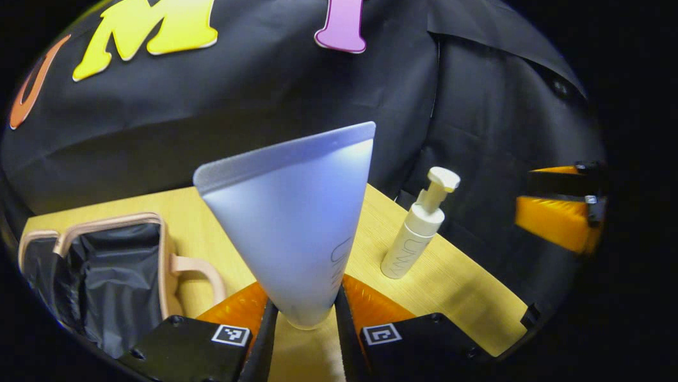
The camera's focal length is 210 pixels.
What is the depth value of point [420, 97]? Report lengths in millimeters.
The camera is 595 mm from point [420, 97].
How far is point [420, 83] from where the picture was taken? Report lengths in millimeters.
Depth: 565 mm.
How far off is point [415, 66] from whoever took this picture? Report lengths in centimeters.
51.6 cm from the camera.
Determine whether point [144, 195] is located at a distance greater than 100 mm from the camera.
yes
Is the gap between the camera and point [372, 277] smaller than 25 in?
yes
